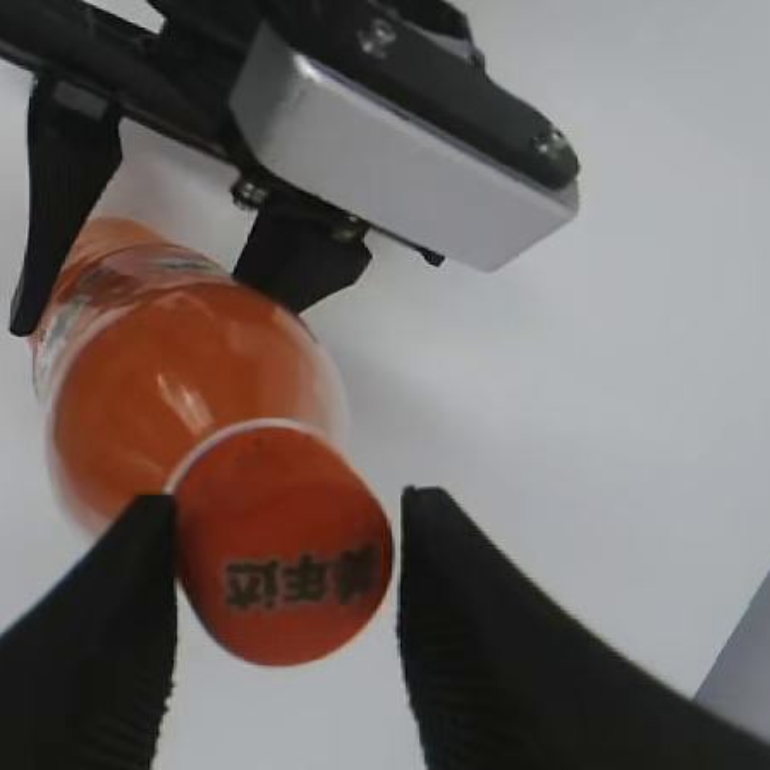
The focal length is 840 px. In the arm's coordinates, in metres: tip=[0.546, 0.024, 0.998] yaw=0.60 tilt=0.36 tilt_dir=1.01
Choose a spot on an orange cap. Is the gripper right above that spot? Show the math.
Orange cap: pixel (281, 568)
Spot straight below the gripper: (295, 557)
Error right in the image ≈ -0.005 m
Error up in the image ≈ 0.005 m
Image right, in the arm's axes = (cos(yaw), sin(yaw)) = (cos(0.60), sin(0.60)) = (0.825, 0.565)
Image up, in the arm's axes = (-sin(yaw), cos(yaw)) = (-0.565, 0.825)
Move = error right × image right + error up × image up = -0.005 × (0.825, 0.565) + 0.005 × (-0.565, 0.825) = (-0.007, 0.001) m
Target = tip + move = (0.546, 0.024) + (-0.007, 0.001) = (0.539, 0.025) m
Distance to move = √((-0.007)² + 0.001²) = 0.007 m
Lined up (within 0.02 m)? 0.007 < 0.02, so yes
